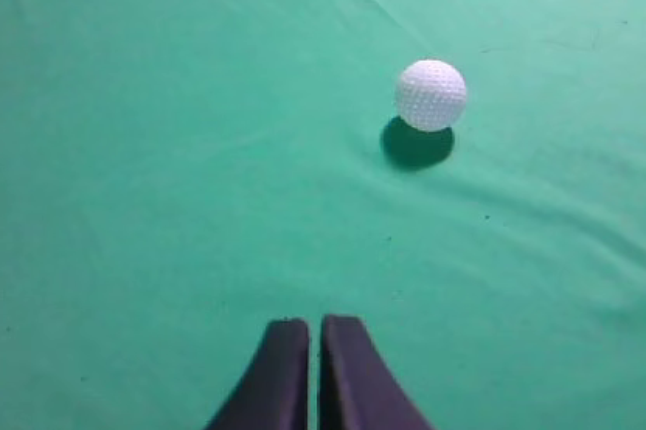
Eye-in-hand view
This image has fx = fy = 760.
To pick up the white dimpled ball at (430,97), how wide is it across?
(A) 5.9 cm (B) 9.3 cm (C) 14.6 cm (D) 3.8 cm
D
